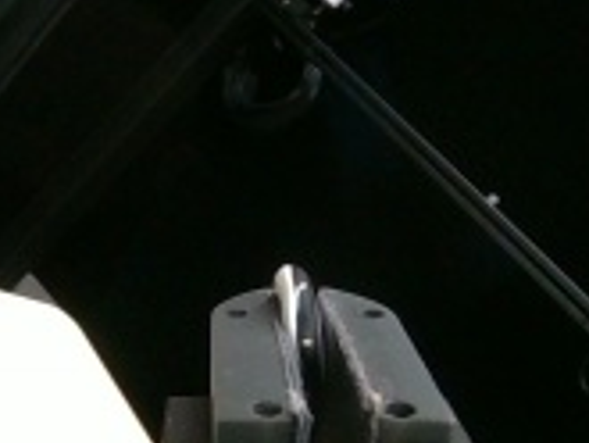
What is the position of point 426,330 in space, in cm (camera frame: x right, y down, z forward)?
(23.2, 19.6, 139.0)

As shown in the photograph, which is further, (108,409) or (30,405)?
(108,409)

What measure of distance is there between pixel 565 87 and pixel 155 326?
3.057 ft

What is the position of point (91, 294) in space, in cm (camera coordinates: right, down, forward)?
(-47.8, 17.2, 177.7)

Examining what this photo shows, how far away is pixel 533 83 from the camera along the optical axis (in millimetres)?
1418

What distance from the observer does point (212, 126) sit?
1.723 metres

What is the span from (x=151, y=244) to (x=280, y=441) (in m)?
1.681

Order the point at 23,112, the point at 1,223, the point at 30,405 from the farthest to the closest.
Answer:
the point at 1,223, the point at 23,112, the point at 30,405

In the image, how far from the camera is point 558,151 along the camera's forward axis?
4.476 feet

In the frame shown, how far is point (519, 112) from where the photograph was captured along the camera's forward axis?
4.639 feet

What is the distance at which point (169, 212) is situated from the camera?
1.722 m

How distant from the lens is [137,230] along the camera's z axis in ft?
5.751

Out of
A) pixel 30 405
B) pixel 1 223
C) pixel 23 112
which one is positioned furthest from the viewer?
pixel 1 223

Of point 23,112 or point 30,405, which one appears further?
point 23,112

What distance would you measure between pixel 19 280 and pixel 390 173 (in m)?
0.885

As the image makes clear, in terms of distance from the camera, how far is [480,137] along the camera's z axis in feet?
4.713

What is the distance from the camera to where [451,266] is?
1.393 metres

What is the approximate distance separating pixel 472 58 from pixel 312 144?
34.1 cm

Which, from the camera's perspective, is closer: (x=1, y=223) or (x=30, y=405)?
(x=30, y=405)

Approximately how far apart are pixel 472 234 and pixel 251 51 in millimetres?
641

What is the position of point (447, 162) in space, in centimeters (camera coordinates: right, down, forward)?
(26.1, -9.8, 138.7)

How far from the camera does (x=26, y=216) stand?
171.0cm

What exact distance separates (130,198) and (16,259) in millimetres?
293
